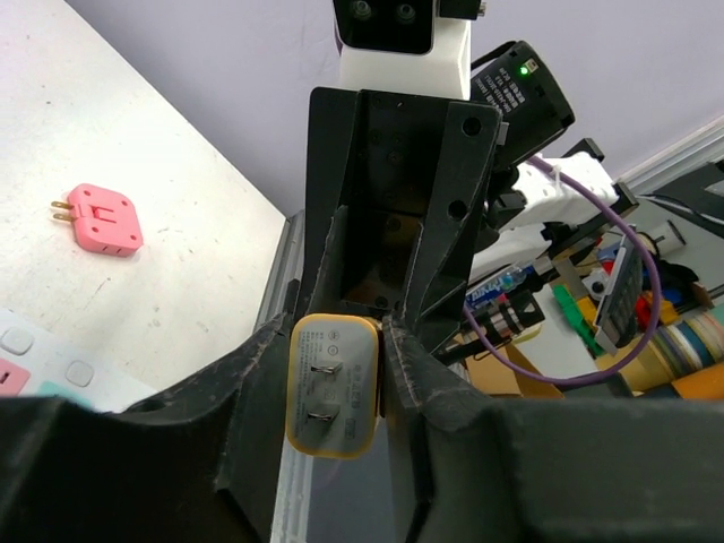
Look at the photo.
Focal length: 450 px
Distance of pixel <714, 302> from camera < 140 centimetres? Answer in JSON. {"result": false}
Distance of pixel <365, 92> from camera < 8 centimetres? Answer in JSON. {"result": false}
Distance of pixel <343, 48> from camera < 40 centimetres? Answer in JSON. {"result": true}
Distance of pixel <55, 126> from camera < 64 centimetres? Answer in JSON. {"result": true}
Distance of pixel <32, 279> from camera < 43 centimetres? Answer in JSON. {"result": true}
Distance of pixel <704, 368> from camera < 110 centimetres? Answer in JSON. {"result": false}
